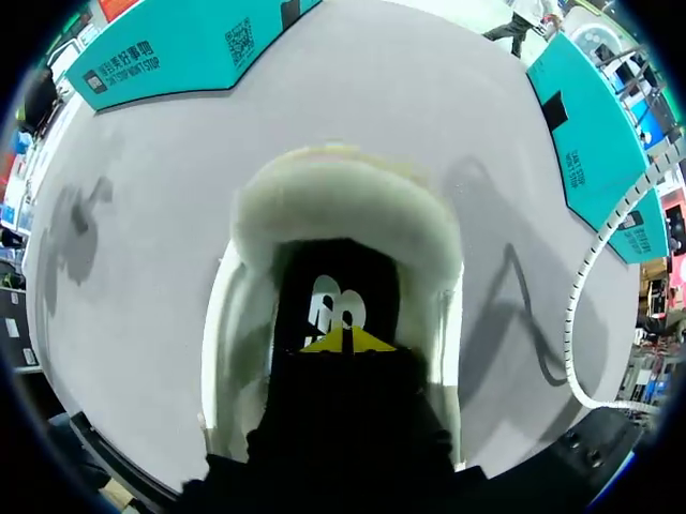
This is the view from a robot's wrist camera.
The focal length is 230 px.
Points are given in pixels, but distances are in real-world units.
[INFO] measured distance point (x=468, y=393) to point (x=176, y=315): 23.7 centimetres
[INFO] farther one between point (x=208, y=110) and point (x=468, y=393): point (x=208, y=110)
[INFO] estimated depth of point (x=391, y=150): 16.4 centimetres
